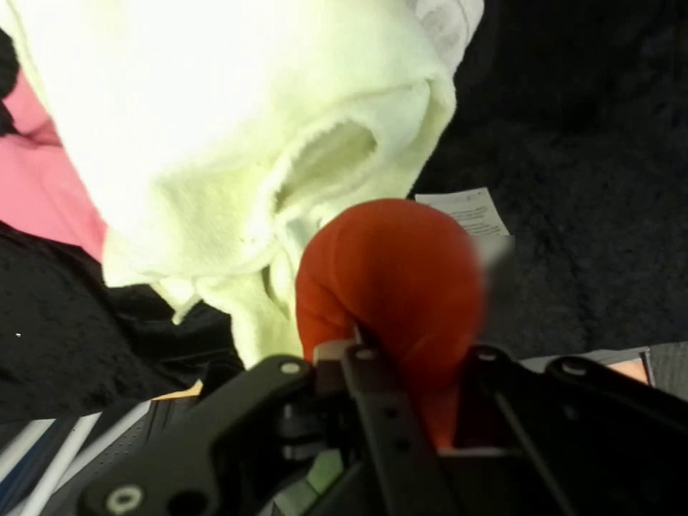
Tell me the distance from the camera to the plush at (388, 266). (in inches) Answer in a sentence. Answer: By my estimate, the plush at (388, 266) is 5.7 in from the camera.
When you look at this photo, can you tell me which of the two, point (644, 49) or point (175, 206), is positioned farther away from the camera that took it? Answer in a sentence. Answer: Of point (644, 49) and point (175, 206), the one sitting further away is point (644, 49).
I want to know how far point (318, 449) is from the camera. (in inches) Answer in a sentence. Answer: Relative to the camera, point (318, 449) sits at a depth of 4.8 in.
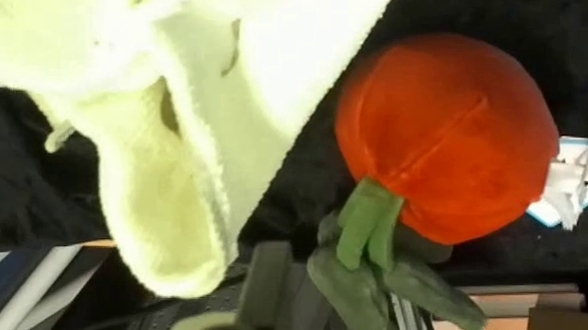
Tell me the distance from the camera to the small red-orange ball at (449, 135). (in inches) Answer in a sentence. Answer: By my estimate, the small red-orange ball at (449, 135) is 9.7 in from the camera.
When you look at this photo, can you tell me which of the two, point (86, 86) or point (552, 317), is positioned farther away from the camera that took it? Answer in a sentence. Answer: Of point (86, 86) and point (552, 317), the one sitting further away is point (552, 317).
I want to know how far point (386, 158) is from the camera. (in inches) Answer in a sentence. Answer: Relative to the camera, point (386, 158) sits at a depth of 10.2 in.
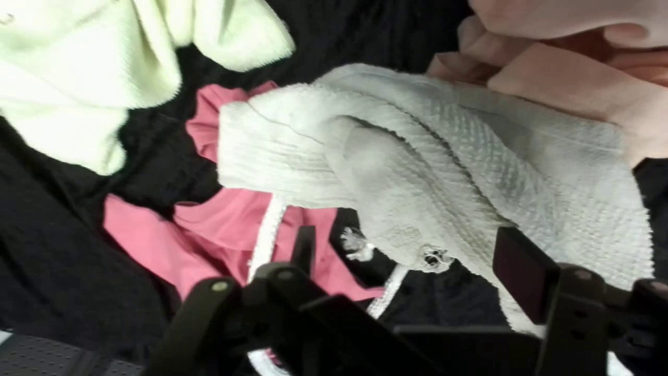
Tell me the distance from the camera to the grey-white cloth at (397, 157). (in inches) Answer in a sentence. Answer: By my estimate, the grey-white cloth at (397, 157) is 7.4 in from the camera.
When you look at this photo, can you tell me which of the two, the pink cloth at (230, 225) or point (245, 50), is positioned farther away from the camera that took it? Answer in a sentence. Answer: Of the pink cloth at (230, 225) and point (245, 50), the one sitting further away is the pink cloth at (230, 225).
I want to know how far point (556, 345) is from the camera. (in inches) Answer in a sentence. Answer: Relative to the camera, point (556, 345) sits at a depth of 3.2 in.
